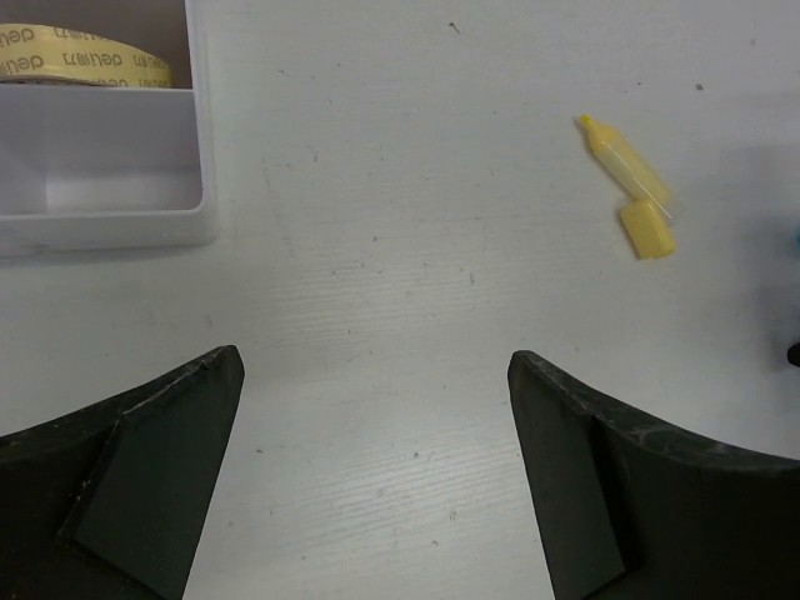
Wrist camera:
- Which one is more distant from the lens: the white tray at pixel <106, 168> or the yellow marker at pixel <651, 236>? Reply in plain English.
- the yellow marker
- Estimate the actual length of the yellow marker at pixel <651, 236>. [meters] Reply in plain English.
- Roughly 0.044 meters.
